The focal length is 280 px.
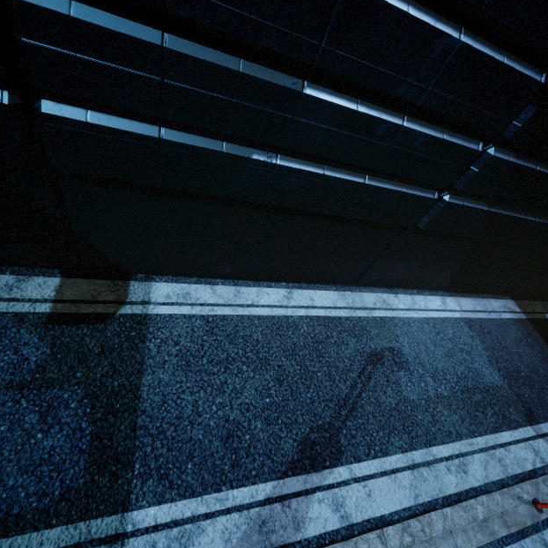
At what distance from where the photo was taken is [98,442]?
12.5ft

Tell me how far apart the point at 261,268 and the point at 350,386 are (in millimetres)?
2983

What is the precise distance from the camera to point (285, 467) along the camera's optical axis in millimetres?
4368

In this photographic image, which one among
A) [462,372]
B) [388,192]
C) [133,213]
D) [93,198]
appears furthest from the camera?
[462,372]

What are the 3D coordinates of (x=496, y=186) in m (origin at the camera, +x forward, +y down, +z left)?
(5.01, -1.56, -3.95)

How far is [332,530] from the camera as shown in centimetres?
410

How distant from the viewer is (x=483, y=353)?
7.46 meters

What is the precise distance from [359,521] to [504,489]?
320 centimetres

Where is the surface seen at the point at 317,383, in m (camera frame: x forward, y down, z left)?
(5.39, 2.09, -0.83)

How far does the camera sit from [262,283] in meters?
6.48

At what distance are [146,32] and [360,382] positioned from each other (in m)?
6.18

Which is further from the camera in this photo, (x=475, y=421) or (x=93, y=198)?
(x=475, y=421)

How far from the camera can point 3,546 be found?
9.99 ft

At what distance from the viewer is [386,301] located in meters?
7.47

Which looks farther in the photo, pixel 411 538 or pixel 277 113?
pixel 411 538

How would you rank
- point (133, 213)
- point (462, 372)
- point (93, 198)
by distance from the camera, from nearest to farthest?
point (93, 198) < point (133, 213) < point (462, 372)

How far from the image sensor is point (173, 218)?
4618 mm

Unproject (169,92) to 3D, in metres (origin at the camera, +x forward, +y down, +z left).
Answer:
(3.00, -1.95, 1.12)

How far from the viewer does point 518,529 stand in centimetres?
492

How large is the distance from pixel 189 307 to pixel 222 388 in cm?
166

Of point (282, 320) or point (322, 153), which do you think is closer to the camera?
point (322, 153)

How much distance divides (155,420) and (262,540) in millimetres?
2146

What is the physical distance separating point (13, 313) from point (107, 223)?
79.9 inches
